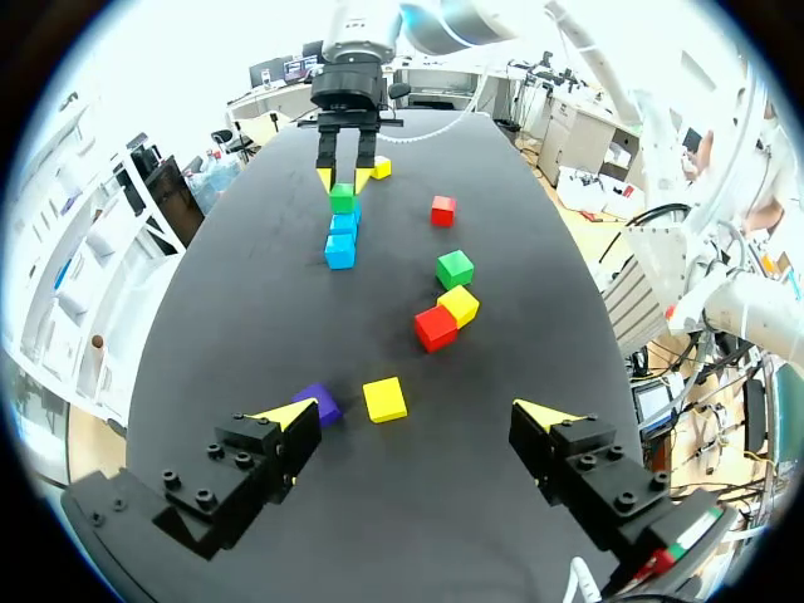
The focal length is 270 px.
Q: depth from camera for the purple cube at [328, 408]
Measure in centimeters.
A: 20.3 centimeters.
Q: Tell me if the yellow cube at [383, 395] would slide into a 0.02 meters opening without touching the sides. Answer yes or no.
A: No.
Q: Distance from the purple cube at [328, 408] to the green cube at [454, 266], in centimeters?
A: 19.0 centimeters.
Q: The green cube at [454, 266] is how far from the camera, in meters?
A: 0.282 meters.
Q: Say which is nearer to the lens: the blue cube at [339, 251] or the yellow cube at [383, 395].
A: The yellow cube.
